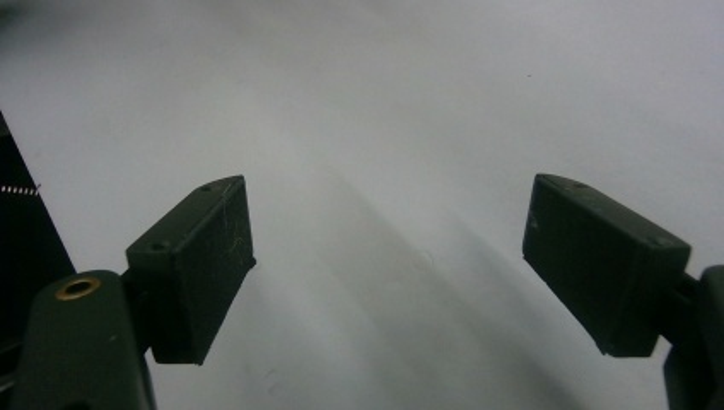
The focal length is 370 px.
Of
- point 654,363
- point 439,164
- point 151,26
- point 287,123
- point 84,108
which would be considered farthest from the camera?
point 151,26

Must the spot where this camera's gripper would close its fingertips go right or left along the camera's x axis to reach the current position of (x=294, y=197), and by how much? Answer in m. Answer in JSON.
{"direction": "left", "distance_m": 0.035}

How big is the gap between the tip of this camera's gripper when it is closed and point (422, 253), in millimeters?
22

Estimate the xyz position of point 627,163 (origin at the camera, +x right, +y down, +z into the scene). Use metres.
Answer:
(0.093, -0.015, 0.129)

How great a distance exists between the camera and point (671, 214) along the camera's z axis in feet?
0.391

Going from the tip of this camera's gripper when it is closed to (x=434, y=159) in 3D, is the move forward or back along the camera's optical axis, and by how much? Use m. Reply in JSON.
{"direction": "forward", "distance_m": 0.031}

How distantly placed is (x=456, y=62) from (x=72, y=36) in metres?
0.225

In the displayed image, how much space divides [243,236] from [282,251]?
0.042 meters

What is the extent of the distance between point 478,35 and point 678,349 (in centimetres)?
14.6

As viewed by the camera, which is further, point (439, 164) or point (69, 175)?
point (69, 175)

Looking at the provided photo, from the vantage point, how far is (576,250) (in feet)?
0.257

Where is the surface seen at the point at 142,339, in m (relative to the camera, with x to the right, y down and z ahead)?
(-0.037, 0.023, 0.062)

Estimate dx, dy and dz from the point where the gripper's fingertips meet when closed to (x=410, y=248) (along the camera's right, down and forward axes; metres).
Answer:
(0.008, 0.009, 0.017)

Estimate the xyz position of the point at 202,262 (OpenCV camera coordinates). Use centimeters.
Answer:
(-3.1, 1.1, 7.3)

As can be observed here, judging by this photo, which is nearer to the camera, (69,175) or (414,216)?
(414,216)

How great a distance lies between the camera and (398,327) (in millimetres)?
118

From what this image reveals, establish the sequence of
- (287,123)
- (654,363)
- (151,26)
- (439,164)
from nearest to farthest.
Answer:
(654,363) < (439,164) < (287,123) < (151,26)

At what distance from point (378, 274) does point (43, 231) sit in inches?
5.72

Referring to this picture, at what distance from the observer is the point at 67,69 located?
20.7cm

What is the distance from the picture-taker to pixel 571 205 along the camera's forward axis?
79mm

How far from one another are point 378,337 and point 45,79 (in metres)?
0.231

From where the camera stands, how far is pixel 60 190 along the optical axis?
0.167 meters

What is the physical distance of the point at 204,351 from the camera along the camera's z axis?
7.3 cm

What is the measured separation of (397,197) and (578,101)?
8.0cm

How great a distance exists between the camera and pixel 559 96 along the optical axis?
0.146m

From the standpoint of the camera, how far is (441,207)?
13.4cm

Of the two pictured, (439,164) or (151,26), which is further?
(151,26)
